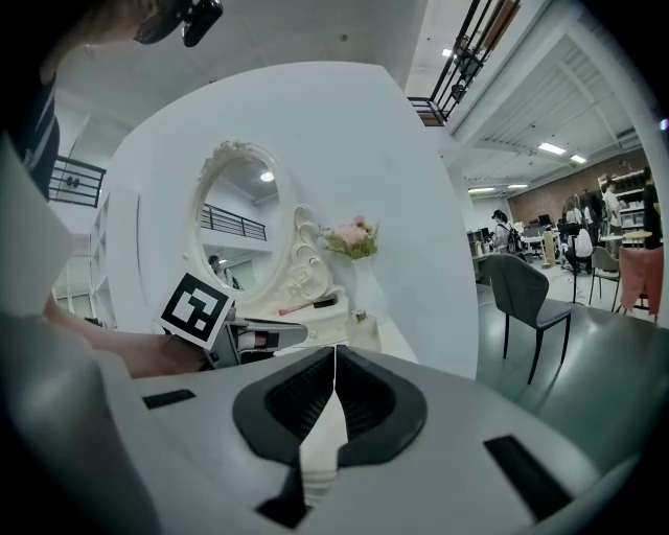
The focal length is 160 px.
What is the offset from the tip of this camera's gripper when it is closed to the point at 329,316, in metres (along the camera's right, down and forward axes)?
(-0.005, 0.064, 0.268)

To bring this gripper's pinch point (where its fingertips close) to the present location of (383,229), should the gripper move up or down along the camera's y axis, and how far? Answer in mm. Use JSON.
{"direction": "up", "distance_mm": 187}

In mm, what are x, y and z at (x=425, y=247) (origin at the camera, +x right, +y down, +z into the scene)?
(328, -75, 521)

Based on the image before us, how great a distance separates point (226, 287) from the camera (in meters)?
0.56

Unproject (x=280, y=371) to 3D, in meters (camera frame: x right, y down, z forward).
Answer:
(-0.027, 0.052, 0.069)

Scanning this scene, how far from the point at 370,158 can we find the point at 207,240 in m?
0.76

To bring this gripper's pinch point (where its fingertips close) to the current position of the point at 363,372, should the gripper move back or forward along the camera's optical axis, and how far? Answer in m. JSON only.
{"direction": "back", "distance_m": 0.033}

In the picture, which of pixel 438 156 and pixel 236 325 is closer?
pixel 236 325

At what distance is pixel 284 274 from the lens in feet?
1.68

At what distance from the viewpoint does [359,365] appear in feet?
0.26

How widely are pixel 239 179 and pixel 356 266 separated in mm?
617

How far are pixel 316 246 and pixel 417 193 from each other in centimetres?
42.1

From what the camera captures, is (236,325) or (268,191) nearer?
(236,325)

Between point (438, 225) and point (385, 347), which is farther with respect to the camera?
point (438, 225)

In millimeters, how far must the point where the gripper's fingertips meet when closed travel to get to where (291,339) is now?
100

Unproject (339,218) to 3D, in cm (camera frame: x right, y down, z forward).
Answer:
(1.5, -17.1, 53.7)

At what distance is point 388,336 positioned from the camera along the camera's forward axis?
0.37m

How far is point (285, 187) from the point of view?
0.49 m

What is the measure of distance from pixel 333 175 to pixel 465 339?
83.8cm

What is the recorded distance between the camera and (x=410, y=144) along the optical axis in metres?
0.51

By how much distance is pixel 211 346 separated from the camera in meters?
0.12

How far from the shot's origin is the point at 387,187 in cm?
52.3

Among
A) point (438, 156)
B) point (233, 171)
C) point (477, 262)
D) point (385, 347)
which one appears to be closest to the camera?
point (385, 347)

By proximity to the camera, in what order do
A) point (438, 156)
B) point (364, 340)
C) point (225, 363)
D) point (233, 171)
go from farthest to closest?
point (233, 171) > point (438, 156) > point (364, 340) > point (225, 363)

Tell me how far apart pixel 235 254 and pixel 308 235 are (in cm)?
33.3

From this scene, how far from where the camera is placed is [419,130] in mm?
506

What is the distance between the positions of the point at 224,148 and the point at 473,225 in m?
4.44
